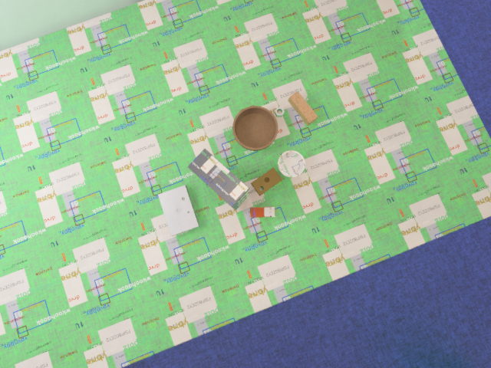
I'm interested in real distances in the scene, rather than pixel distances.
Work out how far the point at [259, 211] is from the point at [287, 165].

4.8 in

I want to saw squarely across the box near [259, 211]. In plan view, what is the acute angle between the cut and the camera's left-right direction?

90°

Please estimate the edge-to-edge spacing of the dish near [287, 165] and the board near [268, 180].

0.3 in

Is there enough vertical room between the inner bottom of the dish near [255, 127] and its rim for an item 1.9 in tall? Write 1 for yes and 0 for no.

0

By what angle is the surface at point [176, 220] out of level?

0°

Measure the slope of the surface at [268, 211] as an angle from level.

0°

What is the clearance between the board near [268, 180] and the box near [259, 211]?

1.0 in

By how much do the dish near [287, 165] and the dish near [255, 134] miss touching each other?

1.3 in

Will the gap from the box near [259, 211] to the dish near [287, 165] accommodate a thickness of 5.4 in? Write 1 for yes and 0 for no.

0

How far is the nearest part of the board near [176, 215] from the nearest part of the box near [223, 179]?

1.6 in

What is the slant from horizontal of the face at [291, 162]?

0°

